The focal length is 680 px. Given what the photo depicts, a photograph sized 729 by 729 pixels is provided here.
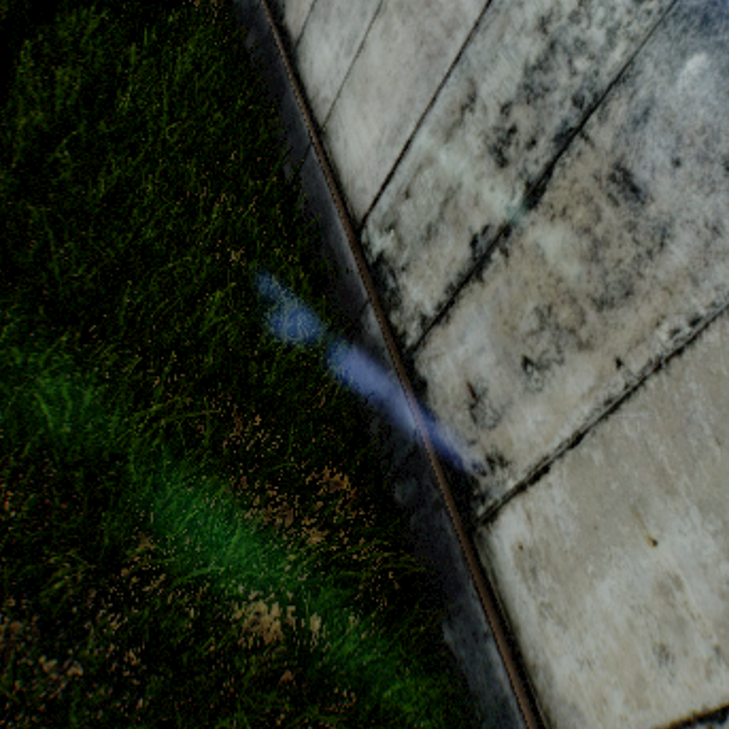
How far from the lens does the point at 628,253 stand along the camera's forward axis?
3026 mm

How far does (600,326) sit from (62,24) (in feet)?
17.9

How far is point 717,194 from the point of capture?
261 cm

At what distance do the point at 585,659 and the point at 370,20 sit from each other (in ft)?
15.2

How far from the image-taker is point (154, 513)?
4198mm

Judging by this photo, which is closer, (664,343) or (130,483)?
(664,343)

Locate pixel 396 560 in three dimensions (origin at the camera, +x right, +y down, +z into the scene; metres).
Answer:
(0.24, 1.22, 4.57)

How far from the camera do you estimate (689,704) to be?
112 inches

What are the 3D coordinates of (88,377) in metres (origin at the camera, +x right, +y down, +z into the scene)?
(-1.63, 0.04, 4.37)

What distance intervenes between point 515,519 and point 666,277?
5.25 ft

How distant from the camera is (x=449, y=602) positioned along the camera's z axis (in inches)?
167

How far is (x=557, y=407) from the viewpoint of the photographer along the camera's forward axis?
346cm

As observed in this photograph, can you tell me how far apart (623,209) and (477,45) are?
1.66 metres

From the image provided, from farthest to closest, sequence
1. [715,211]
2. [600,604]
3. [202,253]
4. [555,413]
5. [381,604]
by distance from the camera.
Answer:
1. [202,253]
2. [381,604]
3. [555,413]
4. [600,604]
5. [715,211]

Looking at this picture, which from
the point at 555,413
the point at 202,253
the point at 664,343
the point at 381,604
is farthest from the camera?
the point at 202,253

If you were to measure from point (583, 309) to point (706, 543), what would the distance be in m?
1.18

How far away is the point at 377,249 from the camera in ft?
16.6

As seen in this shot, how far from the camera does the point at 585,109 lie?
322cm

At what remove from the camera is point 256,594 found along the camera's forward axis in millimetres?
4364

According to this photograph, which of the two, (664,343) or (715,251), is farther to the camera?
(664,343)

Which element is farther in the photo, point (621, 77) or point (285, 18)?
point (285, 18)

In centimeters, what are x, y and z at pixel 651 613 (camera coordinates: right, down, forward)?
(126, 107, 300)

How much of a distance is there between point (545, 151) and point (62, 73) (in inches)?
161
